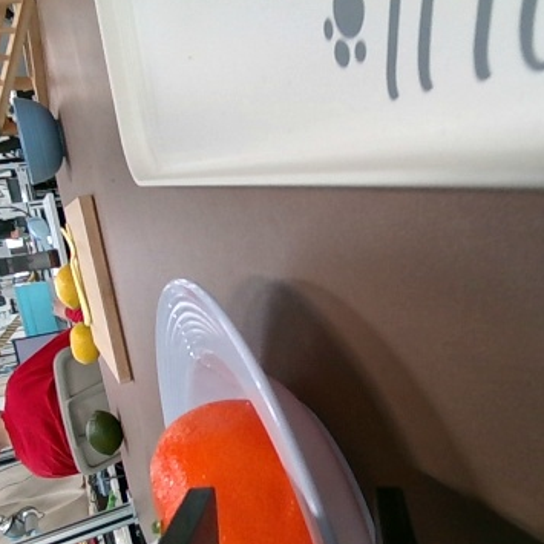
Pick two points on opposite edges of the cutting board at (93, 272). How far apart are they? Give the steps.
Physical size ≈ 24.1 cm
Opposite edges: (76, 198), (120, 383)
Size in the image = √((120 − 76)² + (383 − 198)²) = 190 px
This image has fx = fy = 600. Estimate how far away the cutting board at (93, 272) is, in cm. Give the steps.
Distance from the camera = focal length × physical size ÷ size in the image = 600 × 24.1 ÷ 190 = 76.1 cm
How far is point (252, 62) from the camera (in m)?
0.197
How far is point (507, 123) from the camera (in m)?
0.104
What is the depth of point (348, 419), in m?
0.197
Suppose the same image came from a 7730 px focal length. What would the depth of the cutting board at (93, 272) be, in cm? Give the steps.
Distance from the camera = focal length × physical size ÷ size in the image = 7730 × 24.1 ÷ 190 = 980.5 cm
